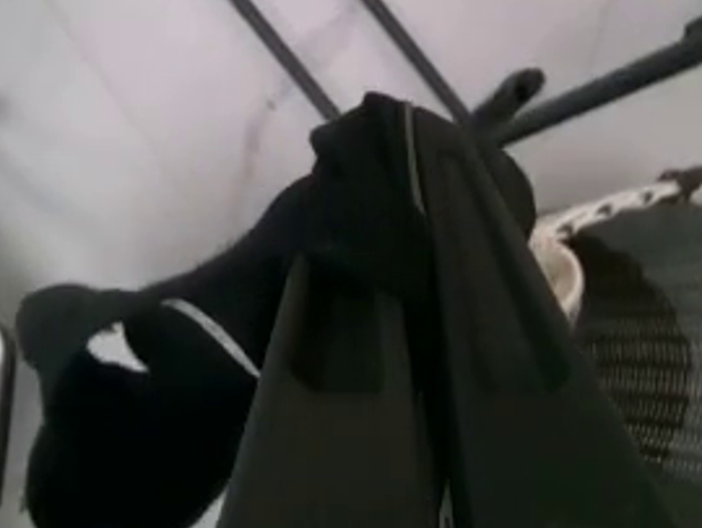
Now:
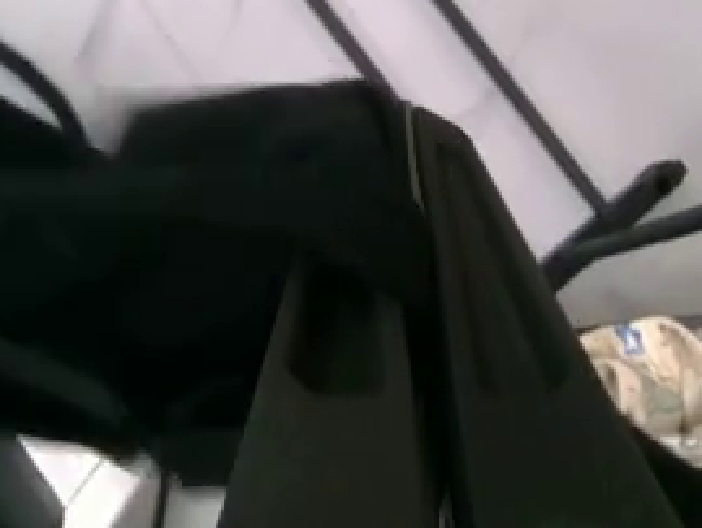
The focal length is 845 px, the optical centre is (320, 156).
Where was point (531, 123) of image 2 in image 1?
[393, 34]
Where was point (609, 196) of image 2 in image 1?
[470, 104]
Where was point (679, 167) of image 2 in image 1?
[538, 75]
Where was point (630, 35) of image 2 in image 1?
out of view
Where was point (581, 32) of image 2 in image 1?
out of view
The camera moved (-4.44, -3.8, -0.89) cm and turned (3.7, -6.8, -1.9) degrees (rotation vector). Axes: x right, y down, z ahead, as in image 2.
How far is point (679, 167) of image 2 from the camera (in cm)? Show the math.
In image 1: (538, 75)
Lens distortion: small
Corrected for the turn = (538, 75) rotated by (-3.7, 6.8, 1.9) degrees = (650, 137)
Parallax in y = 137 - 167 = -30 px
Pixels from centre = 137 - 156 = -19 px
Depth = (focal length * move down - pixels from centre * move ahead) / parallax = (845 * (-3.8) - (-19) * (-0.89)) / (-30) = (-3211 - 16.91) / (-30) = -3227.91 / (-30) = 107.6 cm
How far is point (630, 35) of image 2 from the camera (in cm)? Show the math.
In image 1: out of view, so can't triangulate
Estimated depth ~ 114.2 cm
